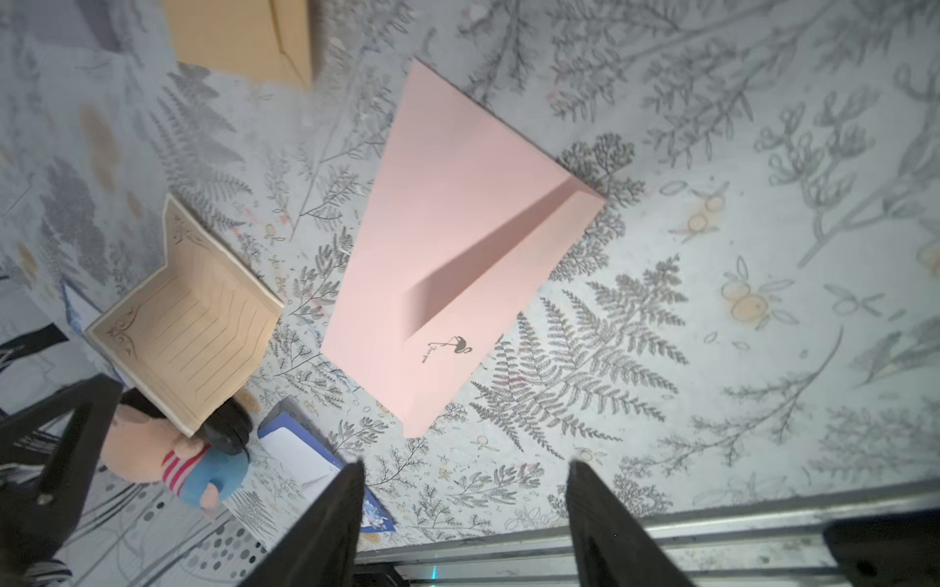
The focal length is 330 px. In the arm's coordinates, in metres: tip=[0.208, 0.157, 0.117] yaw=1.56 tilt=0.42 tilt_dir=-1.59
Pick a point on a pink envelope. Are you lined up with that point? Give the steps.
Pink envelope: pixel (457, 243)
Spot straight below the gripper: (546, 307)
Gap right in the picture ≈ -0.053 m
Gap up in the picture ≈ 0.028 m
Picture right, in the arm's axes = (cos(yaw), sin(yaw)) = (cos(1.56), sin(1.56)) = (0.011, 1.000)
Picture up, in the arm's axes = (-sin(yaw), cos(yaw)) = (-1.000, 0.011)
Move = gap right × picture right + gap up × picture up = -0.053 × (0.011, 1.000) + 0.028 × (-1.000, 0.011) = (-0.029, -0.053) m
New position = tip + move = (0.208, 0.157) + (-0.029, -0.053) = (0.179, 0.104) m
Length of the move = √((-0.029)² + (-0.053)²) = 0.060 m
Lined up (within 0.02 m)? 0.060 ≥ 0.02, so no
